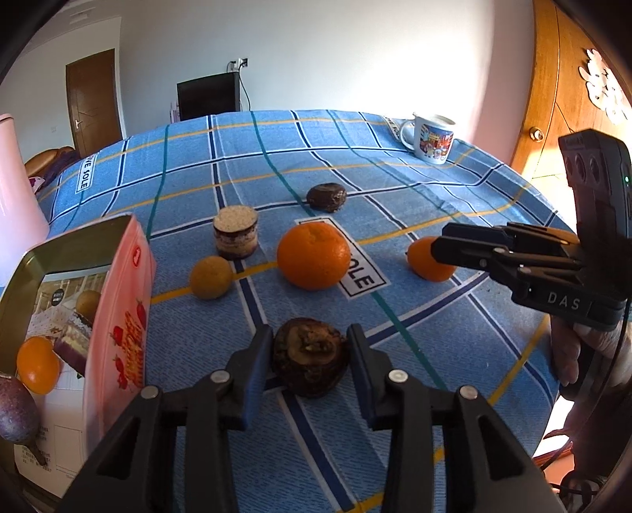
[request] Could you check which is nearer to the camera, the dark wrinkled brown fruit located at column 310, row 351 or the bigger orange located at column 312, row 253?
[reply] dark wrinkled brown fruit
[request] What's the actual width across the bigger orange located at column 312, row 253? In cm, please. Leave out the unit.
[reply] 4.6
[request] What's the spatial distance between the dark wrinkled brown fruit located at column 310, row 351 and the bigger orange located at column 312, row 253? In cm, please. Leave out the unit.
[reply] 5.9
